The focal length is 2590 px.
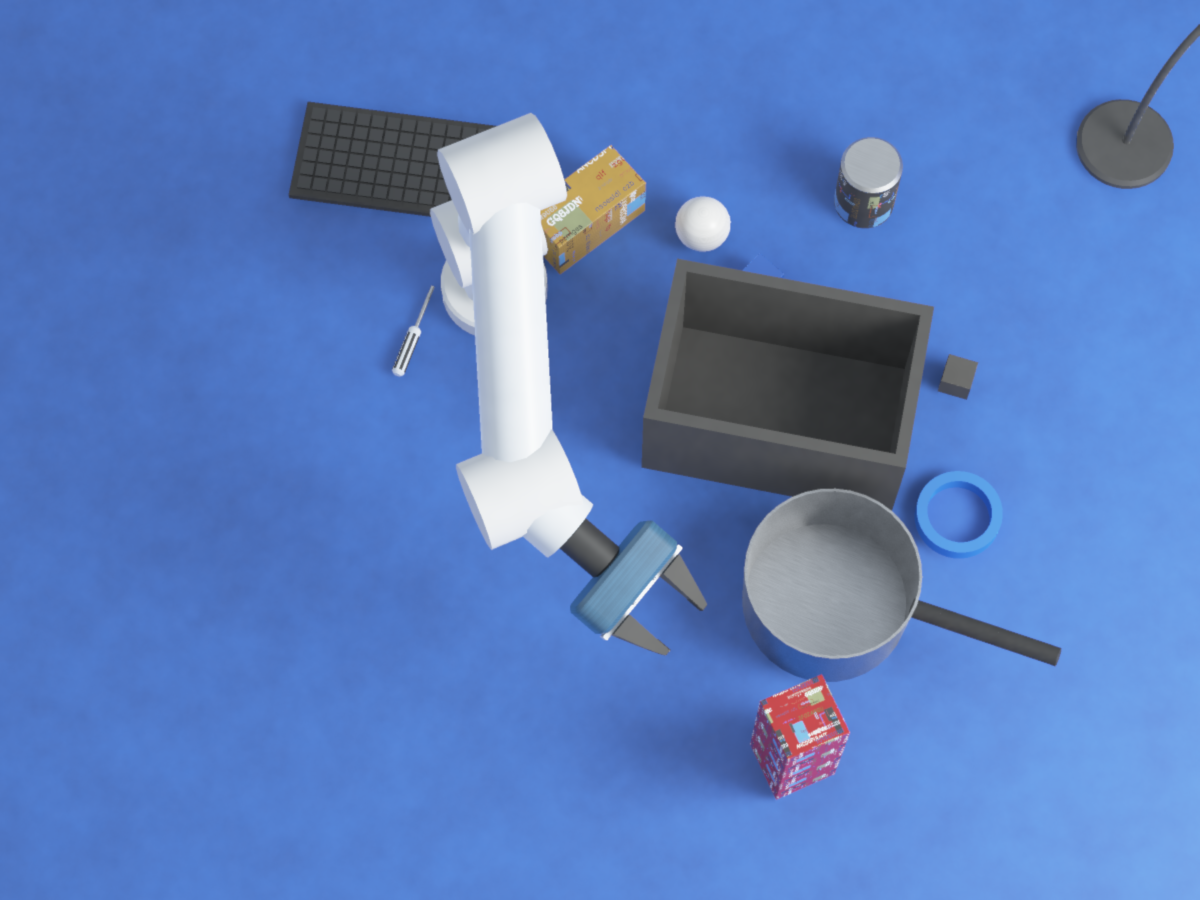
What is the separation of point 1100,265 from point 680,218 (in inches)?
20.42

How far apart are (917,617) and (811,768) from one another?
20.9cm

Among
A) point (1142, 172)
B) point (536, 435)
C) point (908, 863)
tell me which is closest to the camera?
point (536, 435)

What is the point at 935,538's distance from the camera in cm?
302.7

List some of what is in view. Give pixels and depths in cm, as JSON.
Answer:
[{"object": "box", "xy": [799, 736], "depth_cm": 276.4}]

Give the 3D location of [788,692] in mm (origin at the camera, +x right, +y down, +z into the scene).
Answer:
(202, 260, 2781)

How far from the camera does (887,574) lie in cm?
303.3

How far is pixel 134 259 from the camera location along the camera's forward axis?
10.421 ft

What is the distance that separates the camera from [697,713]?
2.981 m

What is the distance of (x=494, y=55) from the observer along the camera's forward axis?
3.270m

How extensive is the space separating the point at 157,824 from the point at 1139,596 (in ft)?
3.816

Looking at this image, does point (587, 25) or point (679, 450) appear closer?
point (679, 450)

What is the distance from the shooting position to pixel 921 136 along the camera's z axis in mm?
3230

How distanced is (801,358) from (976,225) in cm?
28.2

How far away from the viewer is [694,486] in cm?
307.5

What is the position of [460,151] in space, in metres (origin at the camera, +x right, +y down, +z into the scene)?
(-0.144, -0.309, 2.684)

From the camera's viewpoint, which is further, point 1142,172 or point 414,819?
point 1142,172

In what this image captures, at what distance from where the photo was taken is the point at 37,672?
9.841ft
